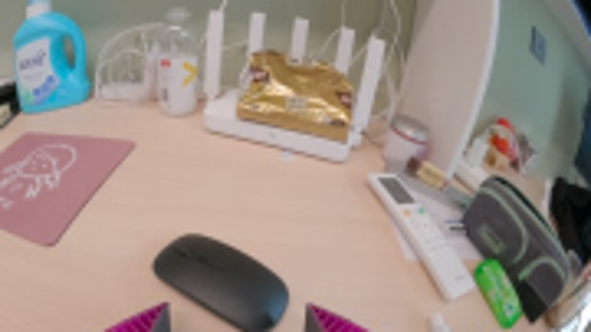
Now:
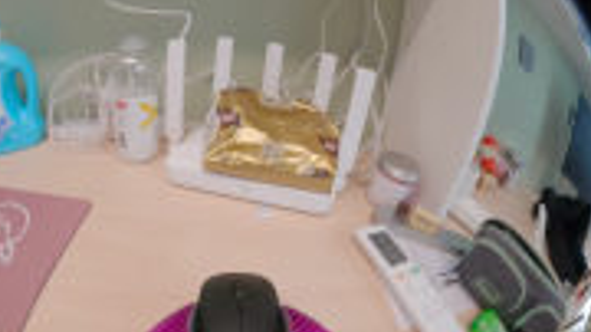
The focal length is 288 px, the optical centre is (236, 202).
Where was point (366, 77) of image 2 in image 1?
[377, 44]
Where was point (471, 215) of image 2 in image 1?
[478, 179]
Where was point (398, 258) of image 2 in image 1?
[405, 198]
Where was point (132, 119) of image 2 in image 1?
[175, 77]
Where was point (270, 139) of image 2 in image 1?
[295, 94]
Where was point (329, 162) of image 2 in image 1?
[346, 114]
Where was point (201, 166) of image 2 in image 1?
[235, 114]
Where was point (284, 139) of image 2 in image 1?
[306, 94]
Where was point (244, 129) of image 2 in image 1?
[273, 85]
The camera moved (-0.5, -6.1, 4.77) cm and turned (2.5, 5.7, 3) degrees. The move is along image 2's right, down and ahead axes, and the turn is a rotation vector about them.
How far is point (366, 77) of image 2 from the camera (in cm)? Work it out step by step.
Match in image 1: (377, 44)
Lens distortion: too large to triangulate
Depth: about 28.8 cm
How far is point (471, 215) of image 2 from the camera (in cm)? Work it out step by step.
Match in image 1: (478, 179)
Lens distortion: too large to triangulate
Depth: about 34.7 cm
